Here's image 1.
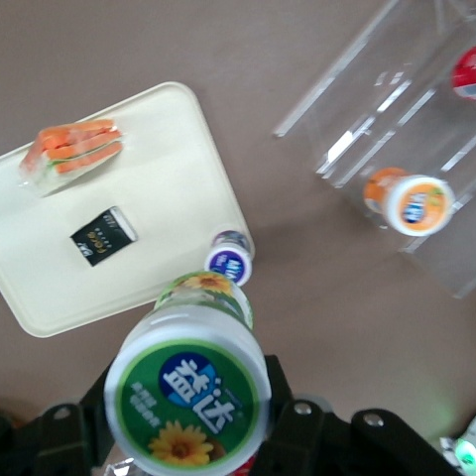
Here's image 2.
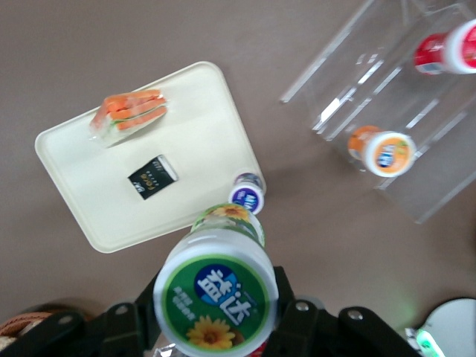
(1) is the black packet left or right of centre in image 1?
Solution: left
